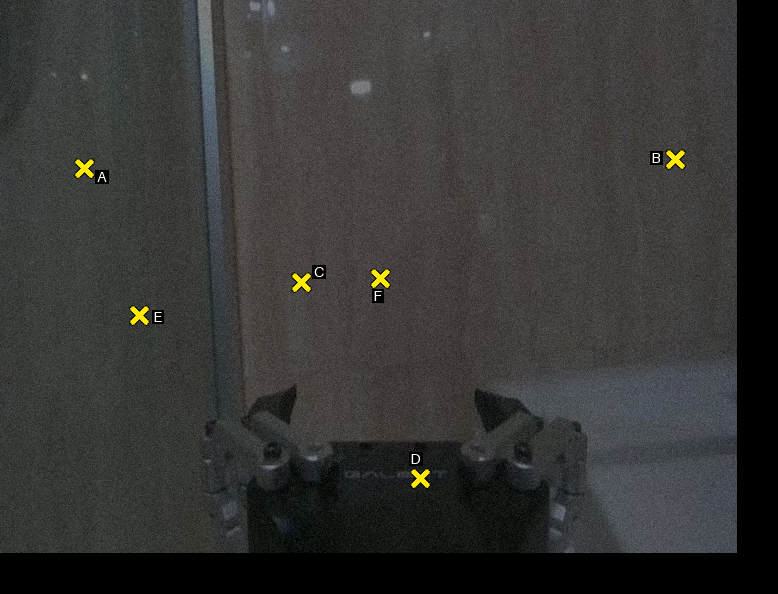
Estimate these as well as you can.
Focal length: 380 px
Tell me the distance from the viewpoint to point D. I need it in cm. 12.1 centimetres
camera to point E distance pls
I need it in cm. 58.5 centimetres
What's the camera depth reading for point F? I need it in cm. 60.0 centimetres
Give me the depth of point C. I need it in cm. 61.3 centimetres
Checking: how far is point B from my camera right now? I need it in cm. 55.9 centimetres
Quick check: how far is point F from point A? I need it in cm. 49.5 centimetres
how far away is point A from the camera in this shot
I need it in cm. 59.3 centimetres
